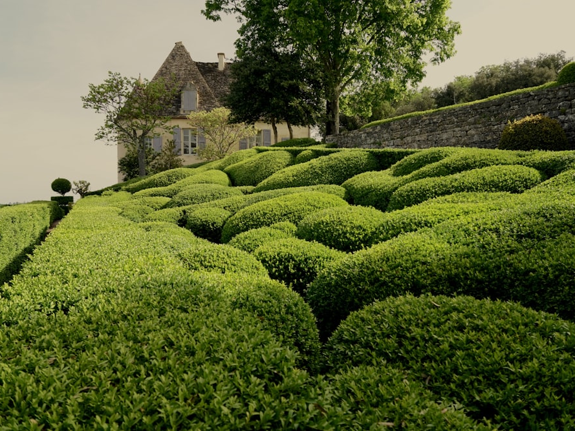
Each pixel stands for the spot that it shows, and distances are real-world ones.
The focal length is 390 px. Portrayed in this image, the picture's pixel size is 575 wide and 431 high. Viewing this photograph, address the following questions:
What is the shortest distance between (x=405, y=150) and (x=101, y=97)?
26186 mm

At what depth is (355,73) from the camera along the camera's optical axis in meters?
26.1

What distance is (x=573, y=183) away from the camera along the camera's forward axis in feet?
21.2

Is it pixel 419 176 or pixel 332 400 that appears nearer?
pixel 332 400

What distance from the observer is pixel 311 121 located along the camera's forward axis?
3292 centimetres

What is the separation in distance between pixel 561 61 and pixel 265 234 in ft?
150

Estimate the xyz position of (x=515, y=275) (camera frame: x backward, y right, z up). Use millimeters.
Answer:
(-3989, 2317, -612)

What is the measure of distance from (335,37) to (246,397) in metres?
25.8

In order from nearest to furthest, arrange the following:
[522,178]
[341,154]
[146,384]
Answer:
[146,384]
[522,178]
[341,154]

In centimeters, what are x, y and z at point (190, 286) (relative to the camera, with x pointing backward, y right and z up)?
(-378, -94, -69)

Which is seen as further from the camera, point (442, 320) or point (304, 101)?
point (304, 101)

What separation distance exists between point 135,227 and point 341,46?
20729 millimetres

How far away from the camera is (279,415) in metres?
2.00

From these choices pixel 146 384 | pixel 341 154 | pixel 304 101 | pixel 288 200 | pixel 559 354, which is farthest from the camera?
pixel 304 101

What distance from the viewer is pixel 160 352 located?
244cm

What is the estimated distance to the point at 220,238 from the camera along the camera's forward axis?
9659mm

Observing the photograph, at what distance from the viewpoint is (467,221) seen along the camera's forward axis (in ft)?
17.8

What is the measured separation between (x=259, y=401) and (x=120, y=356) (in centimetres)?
95

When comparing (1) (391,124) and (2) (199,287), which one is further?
(1) (391,124)

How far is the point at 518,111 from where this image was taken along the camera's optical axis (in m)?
14.2

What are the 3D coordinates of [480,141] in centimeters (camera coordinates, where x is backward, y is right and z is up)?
(-1532, 757, 291)

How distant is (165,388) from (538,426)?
7.36 ft

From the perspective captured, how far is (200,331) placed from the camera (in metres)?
2.74
